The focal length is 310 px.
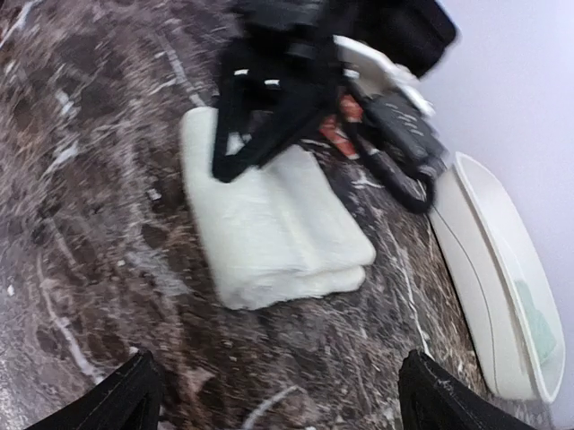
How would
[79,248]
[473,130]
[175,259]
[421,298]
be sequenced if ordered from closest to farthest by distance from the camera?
[79,248], [175,259], [421,298], [473,130]

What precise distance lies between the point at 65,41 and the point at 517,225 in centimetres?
69.9

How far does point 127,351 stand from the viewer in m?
0.130

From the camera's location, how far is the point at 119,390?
0.219 ft

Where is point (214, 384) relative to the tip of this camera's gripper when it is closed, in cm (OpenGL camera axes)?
(-3.4, -3.8, -5.2)

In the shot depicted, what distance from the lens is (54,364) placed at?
10.6 cm

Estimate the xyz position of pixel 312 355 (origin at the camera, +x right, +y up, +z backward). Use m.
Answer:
(0.022, -0.091, -0.187)

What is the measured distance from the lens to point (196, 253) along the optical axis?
0.181 meters

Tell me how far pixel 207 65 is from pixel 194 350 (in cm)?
26.6

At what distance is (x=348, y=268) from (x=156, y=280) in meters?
0.127

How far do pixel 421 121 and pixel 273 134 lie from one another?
82 mm

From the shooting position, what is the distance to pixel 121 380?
2.80 inches

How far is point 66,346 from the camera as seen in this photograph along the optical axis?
114 millimetres

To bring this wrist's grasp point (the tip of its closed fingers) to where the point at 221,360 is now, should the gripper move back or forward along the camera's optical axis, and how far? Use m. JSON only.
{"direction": "forward", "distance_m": 0.061}

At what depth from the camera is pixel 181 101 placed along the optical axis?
23.9 cm

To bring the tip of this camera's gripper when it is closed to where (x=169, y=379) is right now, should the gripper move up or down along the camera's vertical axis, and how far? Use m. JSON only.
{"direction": "down", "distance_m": 0.031}

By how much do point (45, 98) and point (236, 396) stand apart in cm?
23.4

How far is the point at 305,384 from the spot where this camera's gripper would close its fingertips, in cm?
9.7

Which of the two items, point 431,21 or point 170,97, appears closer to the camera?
point 431,21

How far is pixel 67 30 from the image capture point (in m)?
0.206

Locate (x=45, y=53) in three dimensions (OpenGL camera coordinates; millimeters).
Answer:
(-196, 137, -182)

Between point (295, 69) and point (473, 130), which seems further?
point (473, 130)

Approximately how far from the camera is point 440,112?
1.885 ft

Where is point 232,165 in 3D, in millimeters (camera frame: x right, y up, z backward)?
(-26, 28, -170)

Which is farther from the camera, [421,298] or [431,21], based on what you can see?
[421,298]

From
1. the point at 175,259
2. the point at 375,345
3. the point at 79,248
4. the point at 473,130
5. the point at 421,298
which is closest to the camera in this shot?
the point at 79,248

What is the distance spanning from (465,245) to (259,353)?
0.276 meters
